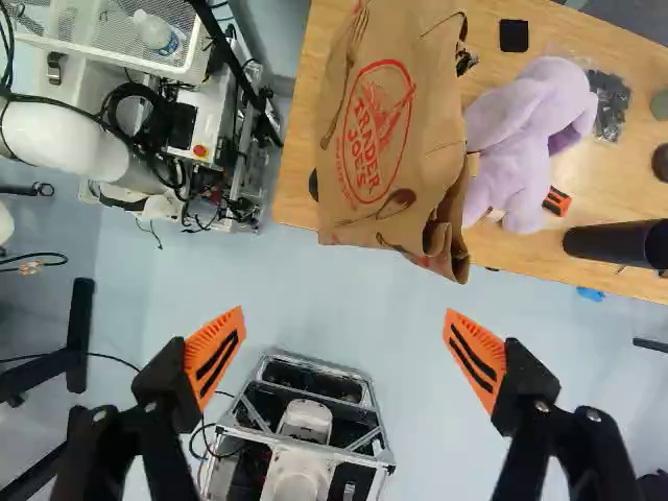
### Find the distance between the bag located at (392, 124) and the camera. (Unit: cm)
The bag located at (392, 124) has a depth from the camera of 31.5 cm.

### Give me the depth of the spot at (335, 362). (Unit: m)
The estimated depth of the spot at (335, 362) from the camera is 1.310 m.

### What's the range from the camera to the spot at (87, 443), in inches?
The spot at (87, 443) lies at roughly 3.5 in from the camera.

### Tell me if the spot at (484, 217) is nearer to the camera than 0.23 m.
no

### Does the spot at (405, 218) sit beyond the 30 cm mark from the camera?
no

